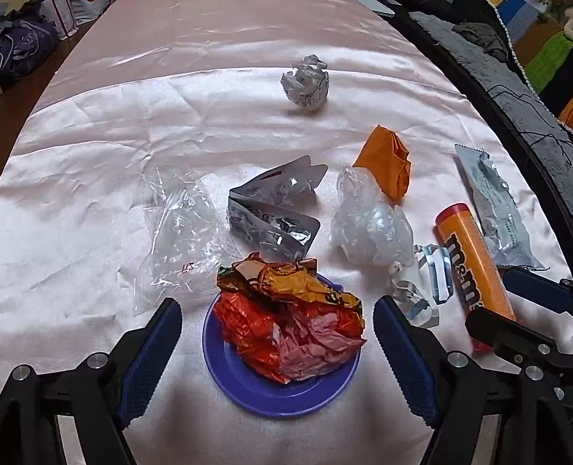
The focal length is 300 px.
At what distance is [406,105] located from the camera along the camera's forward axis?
0.879ft

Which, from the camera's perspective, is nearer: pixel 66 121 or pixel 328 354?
pixel 328 354

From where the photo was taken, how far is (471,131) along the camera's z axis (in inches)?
10.50

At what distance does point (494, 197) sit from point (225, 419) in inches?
9.84

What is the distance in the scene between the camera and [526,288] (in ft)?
0.502

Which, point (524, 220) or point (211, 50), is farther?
point (211, 50)

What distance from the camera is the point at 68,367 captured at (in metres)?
0.121

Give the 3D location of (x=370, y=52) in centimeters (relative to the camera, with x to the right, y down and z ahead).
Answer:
(11.2, -23.4, 32.2)

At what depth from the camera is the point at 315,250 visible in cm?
17.8

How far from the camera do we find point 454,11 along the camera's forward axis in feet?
3.667

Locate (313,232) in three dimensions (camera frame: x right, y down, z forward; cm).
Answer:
(1.5, 0.0, 16.1)

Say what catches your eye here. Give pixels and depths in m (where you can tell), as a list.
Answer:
- plate (260,399): 0.127 m
- clear plastic wad (370,227)
- pink satin cloth (64,298): 0.140 m
- white paper ball (306,81): 0.220 m
- folded silver card (275,208): 0.154 m
- red-and-orange wrapper (294,318): 0.122 m

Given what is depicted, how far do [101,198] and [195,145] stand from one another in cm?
8.2

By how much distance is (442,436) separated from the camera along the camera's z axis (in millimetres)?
47

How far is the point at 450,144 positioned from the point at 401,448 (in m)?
0.262

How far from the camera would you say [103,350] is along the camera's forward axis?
0.430ft

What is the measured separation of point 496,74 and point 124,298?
1.376 metres

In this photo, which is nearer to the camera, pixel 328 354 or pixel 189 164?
pixel 328 354
